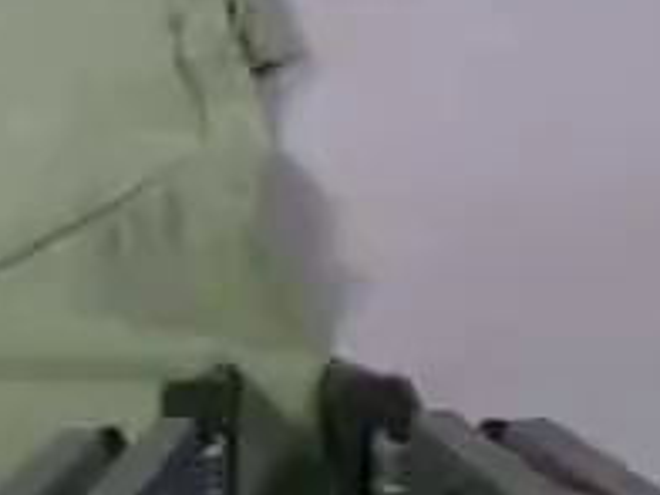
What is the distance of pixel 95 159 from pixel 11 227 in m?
0.034

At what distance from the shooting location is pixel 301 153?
31.6cm

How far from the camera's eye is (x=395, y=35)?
0.367 m

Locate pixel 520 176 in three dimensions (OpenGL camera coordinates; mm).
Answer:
(51, 19, -304)

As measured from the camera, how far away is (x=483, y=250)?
0.280 meters

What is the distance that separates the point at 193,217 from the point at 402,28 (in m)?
0.117

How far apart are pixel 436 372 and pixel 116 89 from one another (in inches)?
5.93

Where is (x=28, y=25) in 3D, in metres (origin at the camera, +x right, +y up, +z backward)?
(-0.104, 0.077, -0.376)

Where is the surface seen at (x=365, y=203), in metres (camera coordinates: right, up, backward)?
(0.009, 0.012, -0.297)

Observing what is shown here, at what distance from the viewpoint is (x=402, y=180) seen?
0.999 feet

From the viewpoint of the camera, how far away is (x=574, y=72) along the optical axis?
13.55 inches

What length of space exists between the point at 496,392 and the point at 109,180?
0.410 ft

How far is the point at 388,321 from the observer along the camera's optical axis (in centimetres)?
26.2

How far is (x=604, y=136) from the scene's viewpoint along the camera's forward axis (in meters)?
0.317

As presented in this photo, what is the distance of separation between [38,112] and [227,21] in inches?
2.94

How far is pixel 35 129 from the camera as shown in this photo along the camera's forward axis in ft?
1.072

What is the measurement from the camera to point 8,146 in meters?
0.319
